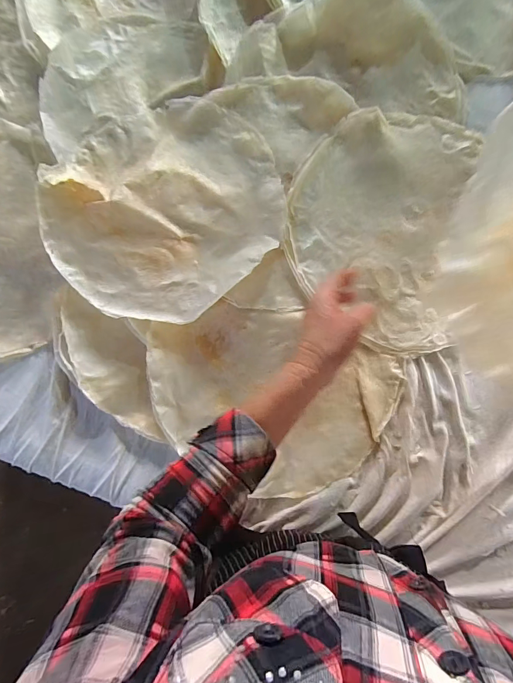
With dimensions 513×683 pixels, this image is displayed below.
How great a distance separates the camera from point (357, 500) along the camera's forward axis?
1.483 ft

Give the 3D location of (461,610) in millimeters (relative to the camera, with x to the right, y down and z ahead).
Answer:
(151, 198, 259)

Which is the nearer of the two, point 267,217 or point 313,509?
point 313,509

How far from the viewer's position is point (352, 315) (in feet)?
1.093

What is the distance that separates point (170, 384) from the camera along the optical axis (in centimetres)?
46.0

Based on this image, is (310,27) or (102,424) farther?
(310,27)

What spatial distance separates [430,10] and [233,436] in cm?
67.5

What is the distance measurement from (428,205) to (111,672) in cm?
58.8

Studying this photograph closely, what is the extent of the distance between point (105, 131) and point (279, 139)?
254 mm

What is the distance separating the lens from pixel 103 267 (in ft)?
1.555

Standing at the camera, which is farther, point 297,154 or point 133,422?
point 297,154

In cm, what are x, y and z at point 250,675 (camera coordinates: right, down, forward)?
(-0.2, 14.7, 15.5)

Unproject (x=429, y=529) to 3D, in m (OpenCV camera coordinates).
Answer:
(0.218, 0.237, 0.443)

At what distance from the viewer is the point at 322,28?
530 mm

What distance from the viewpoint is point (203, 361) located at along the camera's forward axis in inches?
19.01

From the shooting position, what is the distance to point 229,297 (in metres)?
0.485

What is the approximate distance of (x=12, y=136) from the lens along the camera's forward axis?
524 mm

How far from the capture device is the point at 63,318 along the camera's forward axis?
46.3cm

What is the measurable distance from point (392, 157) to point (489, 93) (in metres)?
0.210

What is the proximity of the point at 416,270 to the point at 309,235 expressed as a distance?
16.0 cm

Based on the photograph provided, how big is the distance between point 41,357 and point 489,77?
78.6 cm
